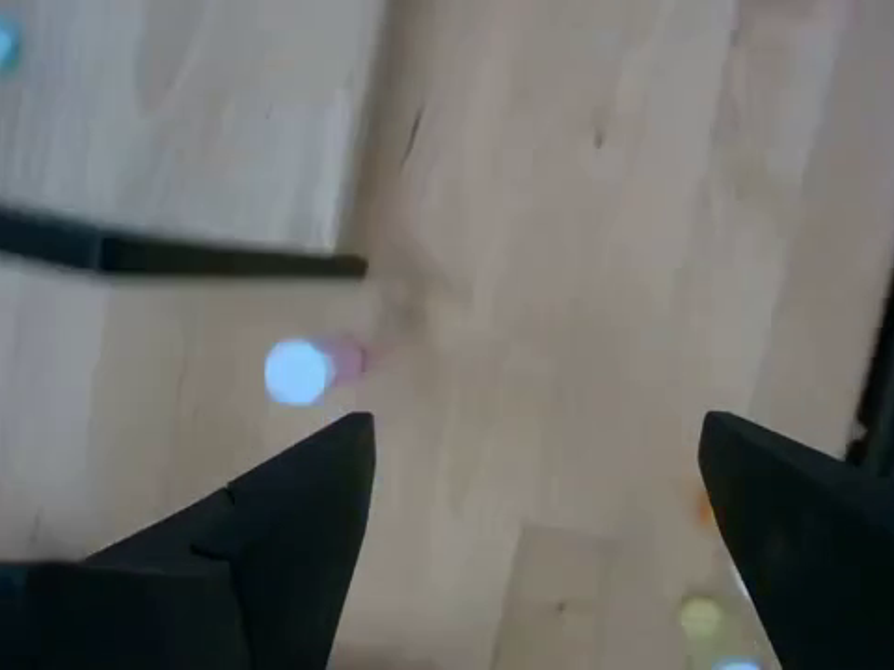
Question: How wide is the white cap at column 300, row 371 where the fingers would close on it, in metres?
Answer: 0.028 m.

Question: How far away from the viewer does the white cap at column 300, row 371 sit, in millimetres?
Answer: 242 mm.

